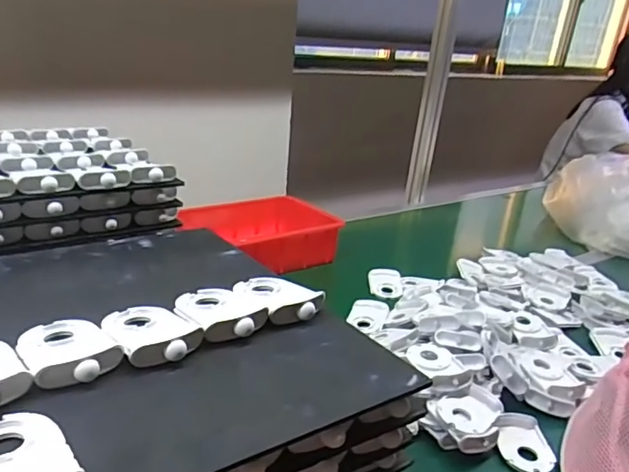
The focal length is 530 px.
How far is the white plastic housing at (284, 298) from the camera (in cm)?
46.4
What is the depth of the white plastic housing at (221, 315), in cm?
43.5
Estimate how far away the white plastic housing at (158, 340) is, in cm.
40.2
